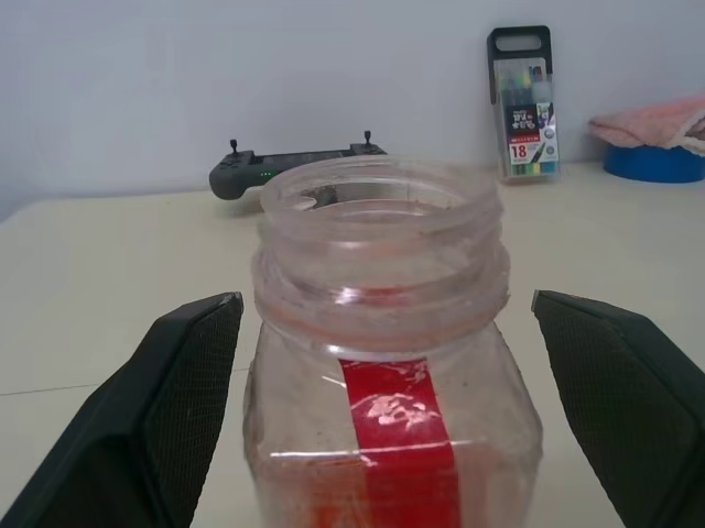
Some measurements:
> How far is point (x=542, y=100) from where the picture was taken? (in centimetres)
54.7
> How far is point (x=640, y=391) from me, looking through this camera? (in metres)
0.065
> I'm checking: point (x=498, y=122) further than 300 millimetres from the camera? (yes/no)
Yes
